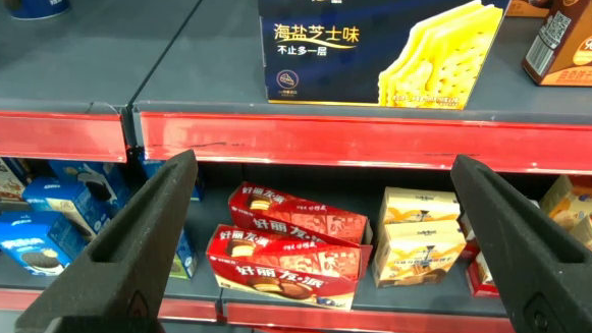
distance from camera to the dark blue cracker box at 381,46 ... 23.4 cm.
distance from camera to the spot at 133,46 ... 35.8 cm.
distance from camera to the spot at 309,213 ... 55.5 cm.
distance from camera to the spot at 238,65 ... 32.3 cm.
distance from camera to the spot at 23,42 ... 36.8 cm.
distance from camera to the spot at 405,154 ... 27.7 cm.
